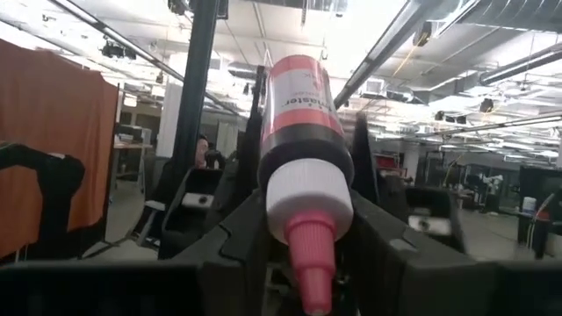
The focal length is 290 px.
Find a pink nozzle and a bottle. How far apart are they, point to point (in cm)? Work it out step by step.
Pink nozzle: at (311, 226), depth: about 7.6 cm
Bottle: at (305, 169), depth: about 8.4 cm
Gap in the image plane: about 1.5 cm
Depth gap = 8.4 - 7.6 = 0.8 cm
Straight-line distance = sqrt(gap in the image plane^2 + depth gap^2) = sqrt(1.5^2 + 0.8^2) = 1.7 cm
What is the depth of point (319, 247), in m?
0.071
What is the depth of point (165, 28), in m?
3.823
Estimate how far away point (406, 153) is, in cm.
498.4
